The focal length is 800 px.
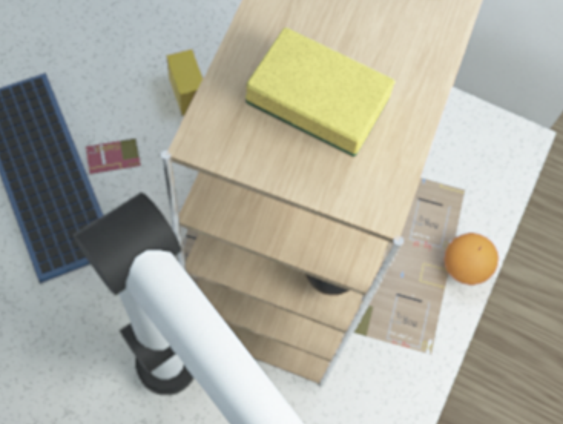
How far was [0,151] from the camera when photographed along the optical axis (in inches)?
51.12

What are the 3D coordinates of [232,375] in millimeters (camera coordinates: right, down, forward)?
(-44, 146, 704)

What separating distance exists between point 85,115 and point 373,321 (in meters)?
0.594

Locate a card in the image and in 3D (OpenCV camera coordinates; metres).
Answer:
(112, 155), at (-0.281, -0.093, 1.326)

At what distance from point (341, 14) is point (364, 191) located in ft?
0.600

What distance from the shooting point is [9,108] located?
1332 mm

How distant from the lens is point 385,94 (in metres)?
0.687

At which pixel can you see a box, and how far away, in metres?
(184, 77), 1.317 metres

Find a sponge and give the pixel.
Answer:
(318, 91)

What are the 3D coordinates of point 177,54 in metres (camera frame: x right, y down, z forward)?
(-0.174, -0.261, 1.334)

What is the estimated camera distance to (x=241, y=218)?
0.818 m

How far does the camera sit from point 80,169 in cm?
129.7

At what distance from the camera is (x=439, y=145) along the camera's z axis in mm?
1376

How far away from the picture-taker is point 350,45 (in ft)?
2.430

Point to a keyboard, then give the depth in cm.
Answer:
[39, 172], 128.7 cm

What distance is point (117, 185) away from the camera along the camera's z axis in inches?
51.40

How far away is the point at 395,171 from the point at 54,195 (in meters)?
0.743
